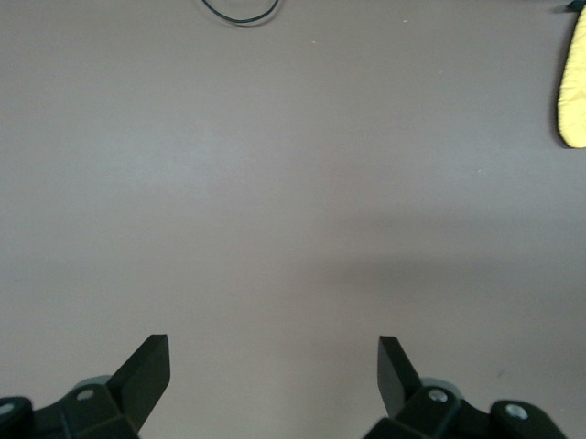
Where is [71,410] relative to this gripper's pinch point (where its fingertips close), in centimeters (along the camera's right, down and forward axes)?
(-5.4, -0.9, -6.3)

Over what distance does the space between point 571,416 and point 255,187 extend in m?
0.73

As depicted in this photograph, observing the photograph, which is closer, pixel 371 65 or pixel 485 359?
pixel 371 65

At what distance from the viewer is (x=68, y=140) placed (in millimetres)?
605

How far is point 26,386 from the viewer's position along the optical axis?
65.3cm

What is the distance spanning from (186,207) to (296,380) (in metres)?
0.37

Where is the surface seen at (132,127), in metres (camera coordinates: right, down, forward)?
(-0.280, -0.164, 0.604)

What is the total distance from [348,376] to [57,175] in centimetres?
63.2

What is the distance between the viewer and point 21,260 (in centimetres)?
62.7

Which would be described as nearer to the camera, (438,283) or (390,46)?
(390,46)

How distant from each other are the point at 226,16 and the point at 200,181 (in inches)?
10.89

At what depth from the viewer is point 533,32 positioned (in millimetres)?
591

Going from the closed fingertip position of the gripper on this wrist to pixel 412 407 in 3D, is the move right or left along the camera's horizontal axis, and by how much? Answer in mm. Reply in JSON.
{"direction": "right", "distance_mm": 44}

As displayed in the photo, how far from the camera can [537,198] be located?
2.038 ft

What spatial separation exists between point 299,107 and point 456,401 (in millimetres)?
558

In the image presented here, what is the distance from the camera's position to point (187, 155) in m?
0.61

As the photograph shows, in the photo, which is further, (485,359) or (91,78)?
(485,359)

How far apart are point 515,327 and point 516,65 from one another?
18.29 inches

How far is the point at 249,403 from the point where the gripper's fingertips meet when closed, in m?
0.57

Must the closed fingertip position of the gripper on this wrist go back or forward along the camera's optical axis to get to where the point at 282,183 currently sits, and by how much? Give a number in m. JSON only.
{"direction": "forward", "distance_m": 0.451}

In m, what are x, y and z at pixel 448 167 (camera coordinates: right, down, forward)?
(0.265, -0.097, 0.614)

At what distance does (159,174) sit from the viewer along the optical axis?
612mm

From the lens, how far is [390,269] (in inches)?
24.90

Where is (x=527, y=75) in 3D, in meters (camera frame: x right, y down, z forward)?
(0.395, -0.252, 0.599)

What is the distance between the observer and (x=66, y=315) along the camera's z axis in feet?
2.10
